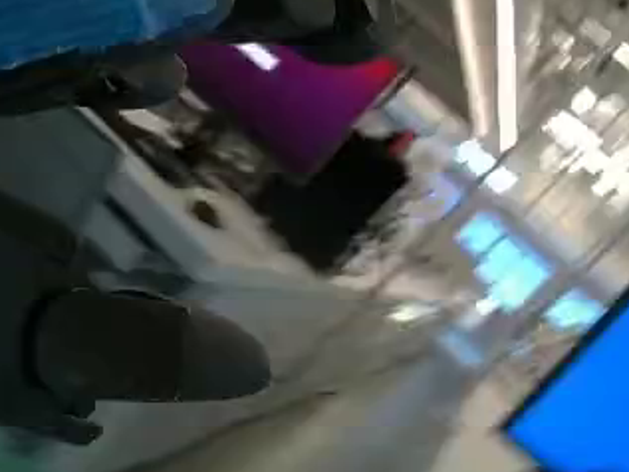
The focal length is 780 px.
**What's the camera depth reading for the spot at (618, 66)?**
Close to 16.1ft.

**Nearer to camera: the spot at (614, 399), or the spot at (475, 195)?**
That's the spot at (614, 399).

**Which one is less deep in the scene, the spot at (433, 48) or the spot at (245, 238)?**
That's the spot at (245, 238).

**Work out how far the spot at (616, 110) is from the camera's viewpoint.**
Roughly 16.1ft from the viewpoint.

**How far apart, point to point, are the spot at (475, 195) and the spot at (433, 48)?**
The distance is about 3.1ft.

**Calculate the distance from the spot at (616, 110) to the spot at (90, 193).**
The distance is about 14.0ft.

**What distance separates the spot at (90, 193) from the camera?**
Depth: 4.4ft.

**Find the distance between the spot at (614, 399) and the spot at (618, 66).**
approx 13.9ft

